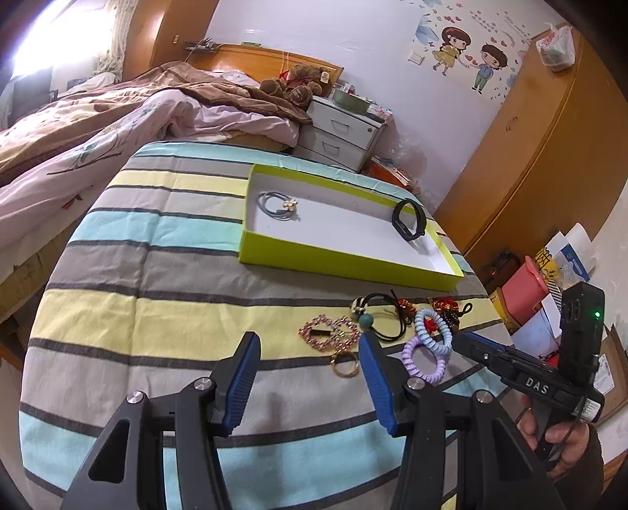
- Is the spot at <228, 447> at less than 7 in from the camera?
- Yes.
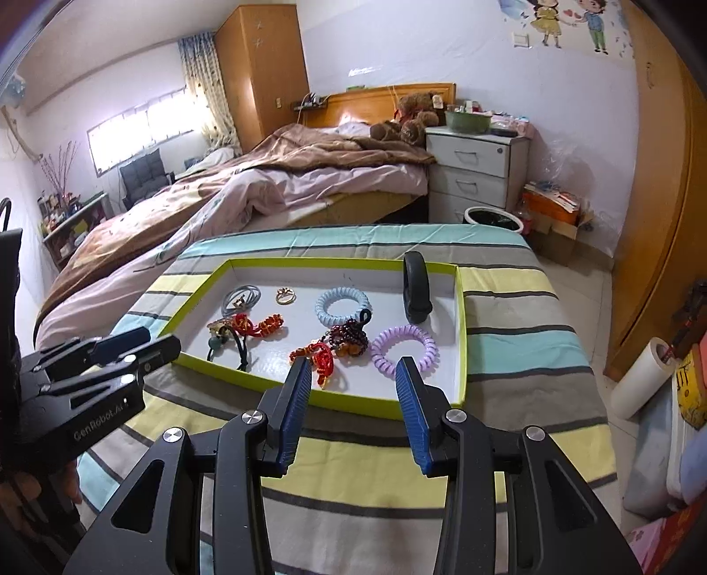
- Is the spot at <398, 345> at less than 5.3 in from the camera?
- No.
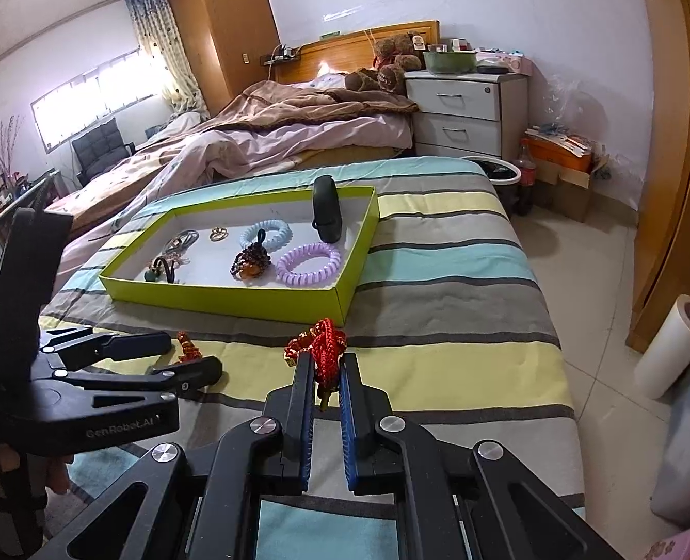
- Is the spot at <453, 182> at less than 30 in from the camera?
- Yes.
